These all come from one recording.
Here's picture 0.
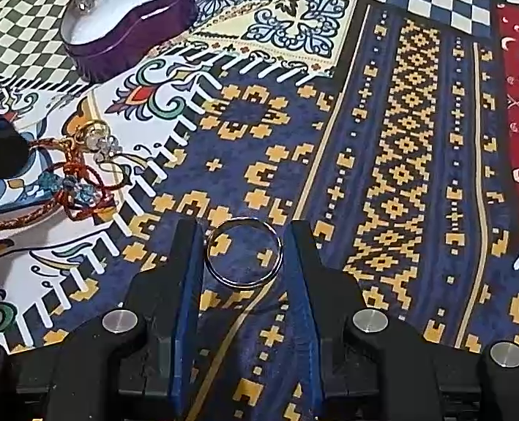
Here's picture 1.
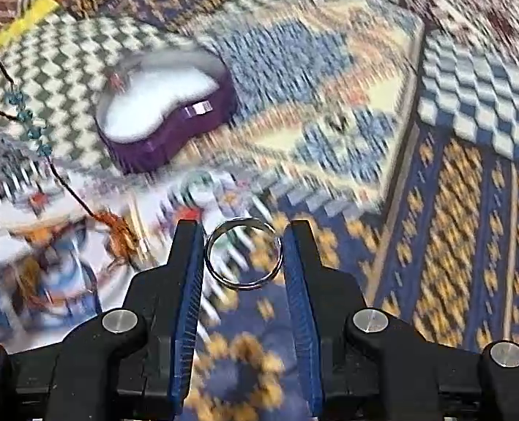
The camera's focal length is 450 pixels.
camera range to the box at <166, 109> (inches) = 12.0
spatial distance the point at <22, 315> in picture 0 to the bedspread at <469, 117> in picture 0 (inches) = 8.6
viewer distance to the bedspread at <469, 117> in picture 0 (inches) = 8.2
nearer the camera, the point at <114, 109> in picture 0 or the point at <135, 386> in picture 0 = point at <135, 386> in picture 0
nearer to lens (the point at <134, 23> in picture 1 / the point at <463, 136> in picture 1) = point at <463, 136> in picture 1
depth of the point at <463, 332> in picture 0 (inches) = 5.4
